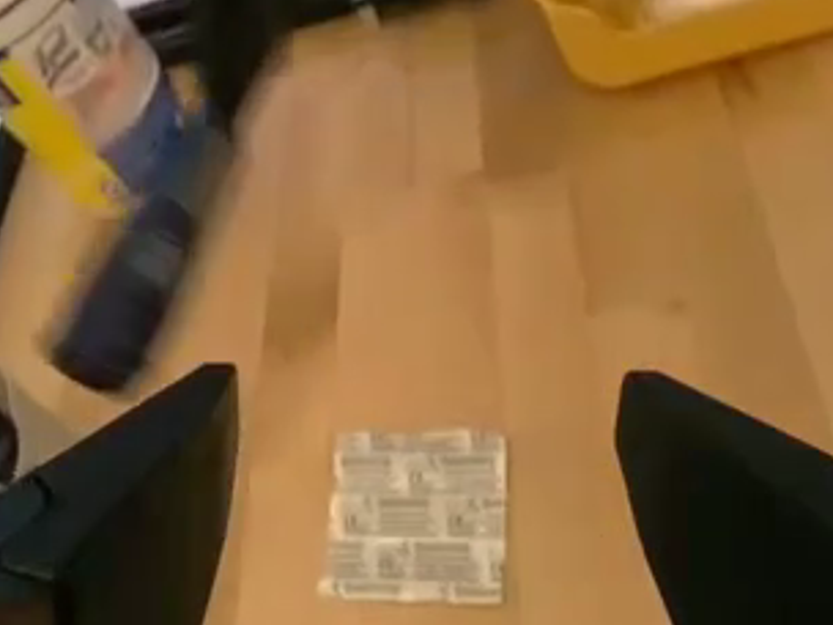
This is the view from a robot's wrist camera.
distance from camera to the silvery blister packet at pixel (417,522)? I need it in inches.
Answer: 16.9 inches
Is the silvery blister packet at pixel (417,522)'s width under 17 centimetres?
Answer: Yes
